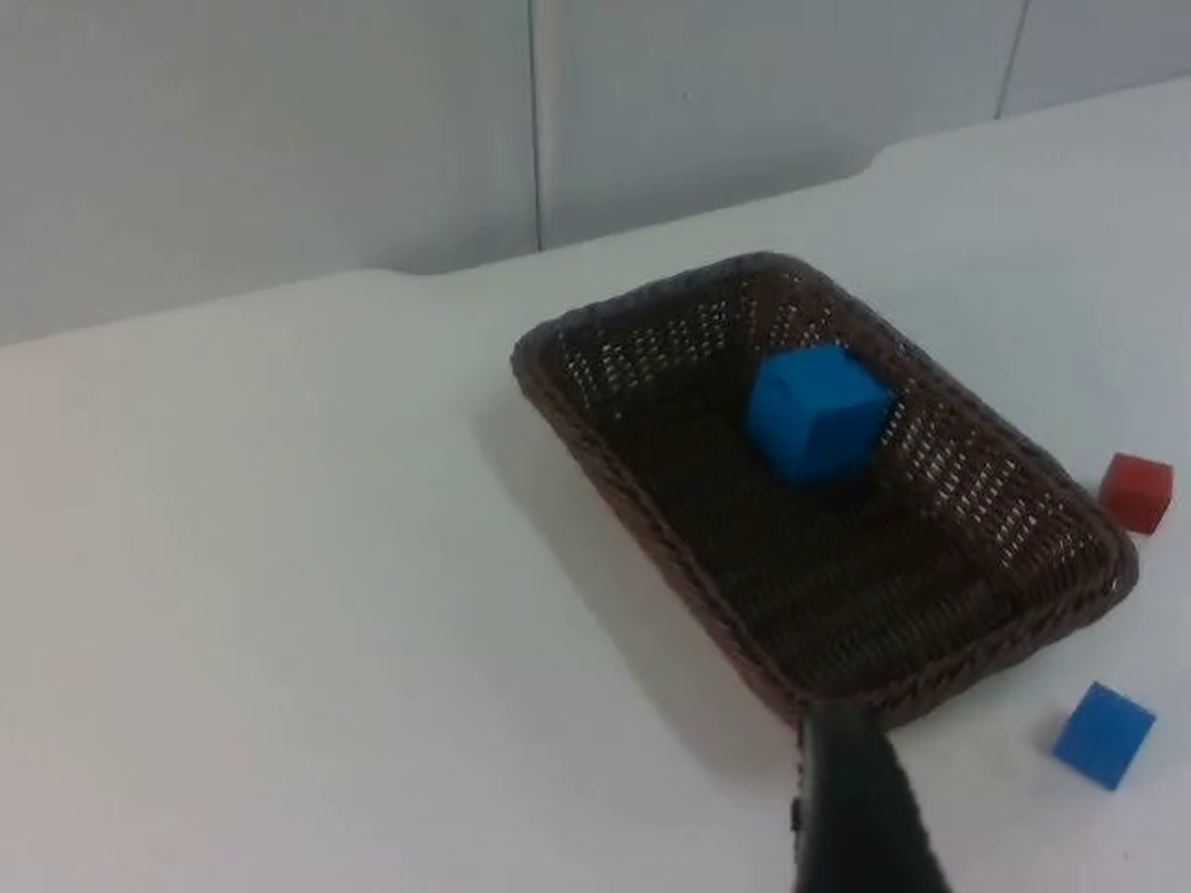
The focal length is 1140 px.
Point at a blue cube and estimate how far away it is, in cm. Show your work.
Pixel: (817, 410)
Edge pixels: (762, 360), (866, 464)
Apparent size = sqrt((866 - 762)^2 + (464 - 360)^2) = 147 px
True size ≈ 8.1 cm
Distance = focal length * true size / apparent size = 1140 * 8.1 / 147 = 62.8 cm
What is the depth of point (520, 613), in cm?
56.2
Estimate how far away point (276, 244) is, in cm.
73.6
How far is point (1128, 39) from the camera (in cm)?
94.4
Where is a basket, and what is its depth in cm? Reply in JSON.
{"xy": [615, 475], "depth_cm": 54.1}
